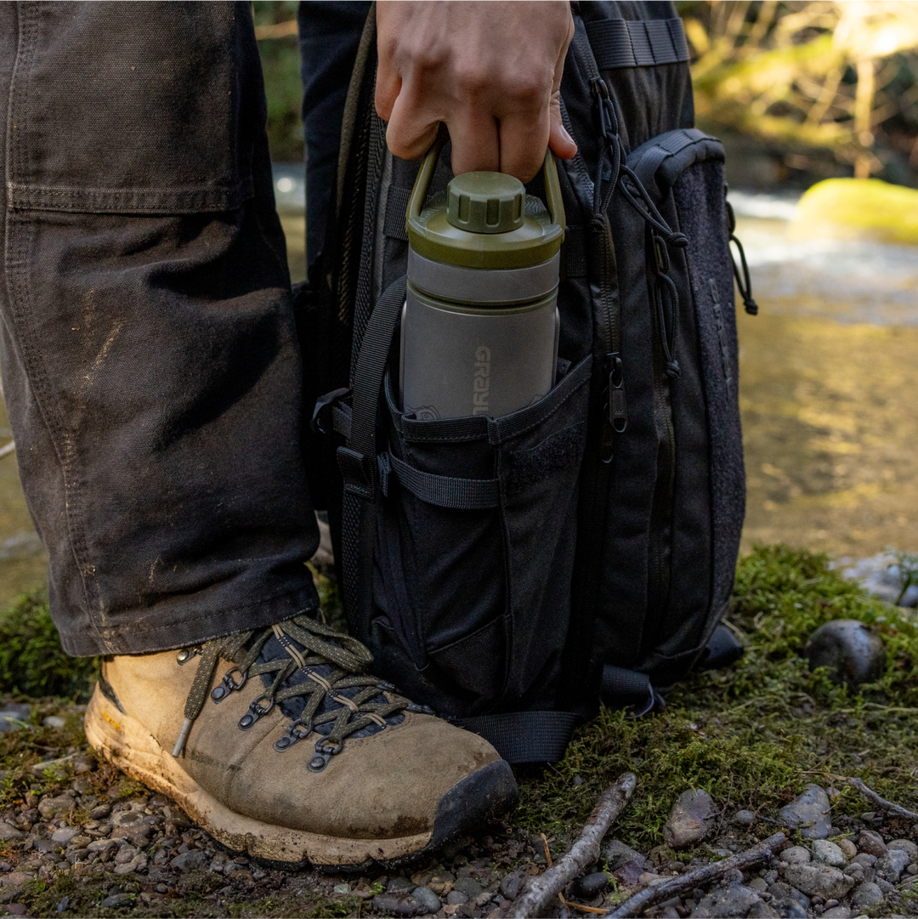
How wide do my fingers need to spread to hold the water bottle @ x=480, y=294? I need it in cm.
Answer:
9.0 cm
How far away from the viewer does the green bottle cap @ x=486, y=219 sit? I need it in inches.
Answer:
31.4 in
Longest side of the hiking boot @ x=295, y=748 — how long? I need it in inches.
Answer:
10.6 in
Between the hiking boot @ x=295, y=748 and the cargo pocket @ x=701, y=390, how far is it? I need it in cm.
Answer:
37.6 cm
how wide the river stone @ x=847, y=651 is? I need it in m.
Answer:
0.049 m
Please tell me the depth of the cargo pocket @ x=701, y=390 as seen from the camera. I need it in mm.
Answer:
970 mm
